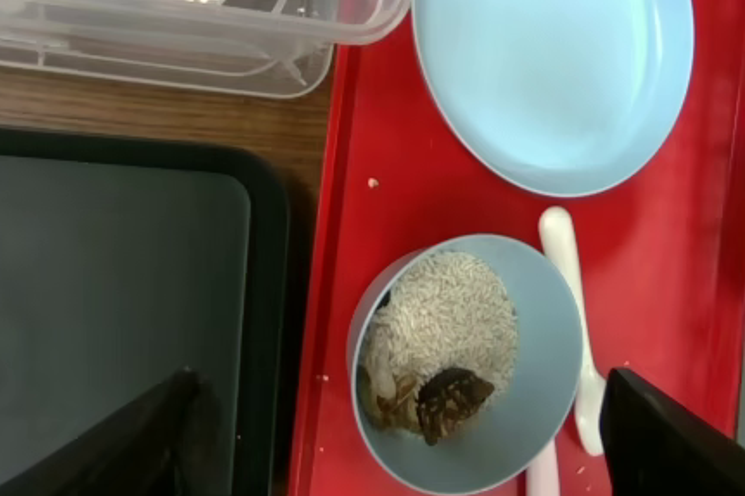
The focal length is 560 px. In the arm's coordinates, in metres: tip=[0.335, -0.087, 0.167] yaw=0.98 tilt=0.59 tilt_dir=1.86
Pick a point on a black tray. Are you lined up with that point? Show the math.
Black tray: pixel (249, 474)
Going straight down, the gripper lands at: (265, 270)
Error right in the picture: about -0.006 m
Error up in the picture: about -0.092 m
Picture right, in the arm's axes = (cos(yaw), sin(yaw)) = (cos(0.98), sin(0.98)) = (0.557, 0.830)
Picture up, in the arm's axes = (-sin(yaw), cos(yaw)) = (-0.830, 0.557)
Move = error right * picture right + error up * picture up = -0.006 * (0.557, 0.830) + (-0.092) * (-0.830, 0.557) = (0.073, -0.056) m
Goal = tip + move = (0.335, -0.087) + (0.073, -0.056) = (0.408, -0.143) m
Distance to move = sqrt(0.073^2 + (-0.056)^2) = 0.092 m
Lined up (within 0.02 m)? 0.092 >= 0.02, so no
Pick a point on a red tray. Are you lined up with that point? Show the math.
Red tray: pixel (412, 196)
Going straight down, the gripper lands at: (265, 270)
Error right in the picture: about 0.076 m
Error up in the picture: about 0.033 m
Picture right, in the arm's axes = (cos(yaw), sin(yaw)) = (cos(0.98), sin(0.98)) = (0.557, 0.830)
Picture up, in the arm's axes = (-sin(yaw), cos(yaw)) = (-0.830, 0.557)
Move = error right * picture right + error up * picture up = 0.076 * (0.557, 0.830) + 0.033 * (-0.830, 0.557) = (0.015, 0.081) m
Goal = tip + move = (0.335, -0.087) + (0.015, 0.081) = (0.350, -0.006) m
Distance to move = sqrt(0.015^2 + 0.081^2) = 0.082 m
Lined up (within 0.02 m)? 0.082 >= 0.02, so no
